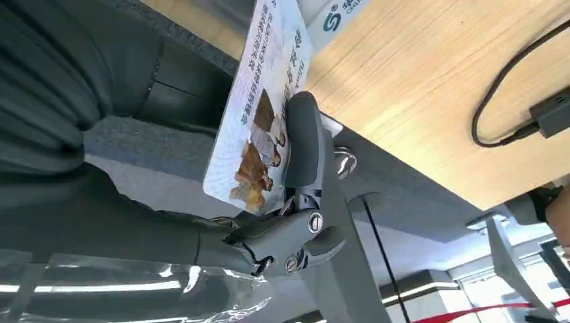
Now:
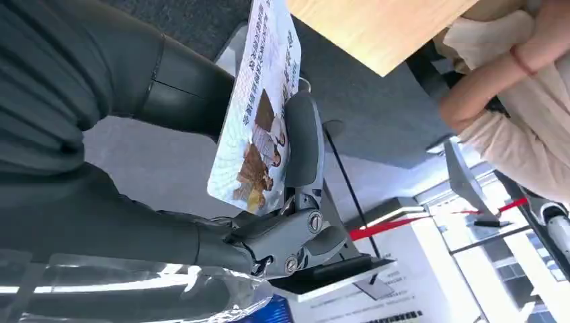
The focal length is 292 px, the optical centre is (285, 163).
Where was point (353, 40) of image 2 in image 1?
[469, 184]
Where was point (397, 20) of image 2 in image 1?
[521, 168]
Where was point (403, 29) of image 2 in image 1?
[524, 175]
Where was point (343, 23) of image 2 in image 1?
[466, 172]
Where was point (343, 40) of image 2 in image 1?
[460, 183]
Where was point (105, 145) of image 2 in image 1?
[148, 201]
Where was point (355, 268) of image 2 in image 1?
out of view
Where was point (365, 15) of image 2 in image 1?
[491, 165]
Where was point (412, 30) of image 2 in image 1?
[533, 175]
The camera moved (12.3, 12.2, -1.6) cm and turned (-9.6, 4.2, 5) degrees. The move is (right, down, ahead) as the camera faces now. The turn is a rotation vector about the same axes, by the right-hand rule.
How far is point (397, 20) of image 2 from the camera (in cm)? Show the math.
Match in image 1: (521, 168)
Lens distortion: small
Corrected for the turn = (521, 168) rotated by (9.6, -4.2, -5) degrees = (489, 101)
Disparity in x = 489 − 397 = 92 px
Pixels from centre = 489 − 285 = 204 px
Depth = (focal length × move right − pixels from centre × move ahead) / disparity = (292 × 12.3 − 204 × (-1.6)) / 92 = (3591.6 − (-326.4)) / 92 = 3918 / 92 = 42.6 cm
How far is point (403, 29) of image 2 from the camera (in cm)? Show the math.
Match in image 1: (524, 175)
Lens distortion: small
Corrected for the turn = (524, 175) rotated by (9.6, -4.2, -5) degrees = (491, 107)
Disparity in x = 491 − 403 = 88 px
Pixels from centre = 491 − 285 = 206 px
Depth = (focal length × move right − pixels from centre × move ahead) / disparity = (292 × 12.3 − 206 × (-1.6)) / 88 = (3591.6 − (-329.6)) / 88 = 3921.2 / 88 = 44.6 cm
